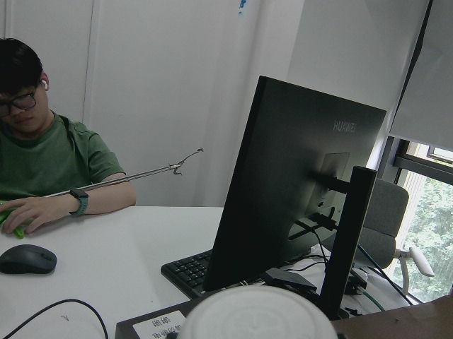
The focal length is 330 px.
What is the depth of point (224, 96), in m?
2.05
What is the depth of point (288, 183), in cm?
51.5
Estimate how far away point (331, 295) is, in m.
0.61
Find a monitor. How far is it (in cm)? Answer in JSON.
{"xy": [304, 132], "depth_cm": 49.6}
